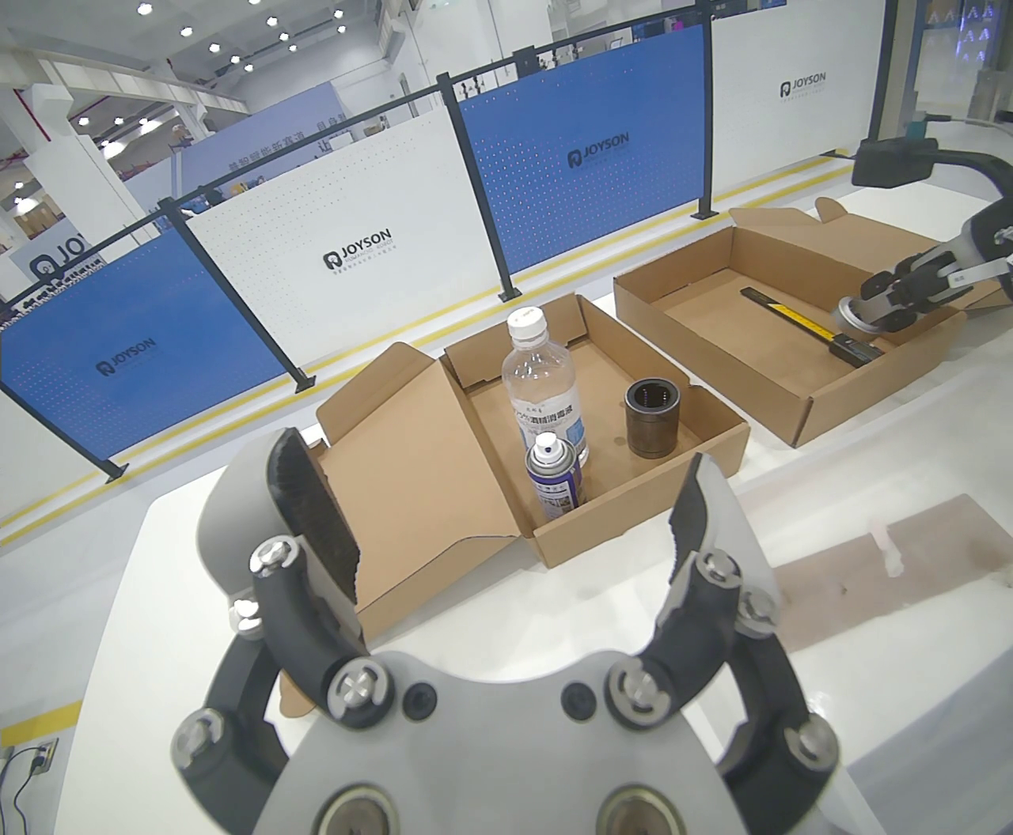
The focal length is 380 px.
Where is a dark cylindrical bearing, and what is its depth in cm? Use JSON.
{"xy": [653, 416], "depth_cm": 35.1}
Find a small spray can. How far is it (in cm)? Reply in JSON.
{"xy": [555, 478], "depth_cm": 30.6}
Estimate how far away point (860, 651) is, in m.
0.24
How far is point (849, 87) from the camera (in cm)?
212.4
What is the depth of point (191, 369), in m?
2.25
